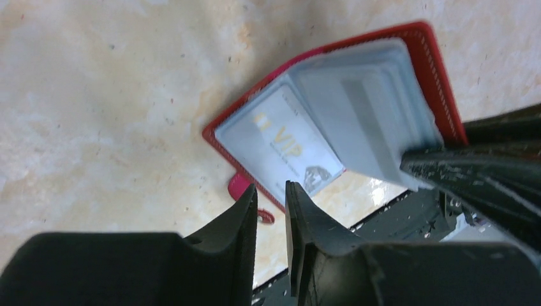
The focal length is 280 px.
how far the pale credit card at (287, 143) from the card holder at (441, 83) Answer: 106 mm
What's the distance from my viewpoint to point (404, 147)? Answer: 150 mm
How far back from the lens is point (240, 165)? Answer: 200 mm
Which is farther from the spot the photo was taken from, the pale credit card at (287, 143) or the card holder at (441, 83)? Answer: the pale credit card
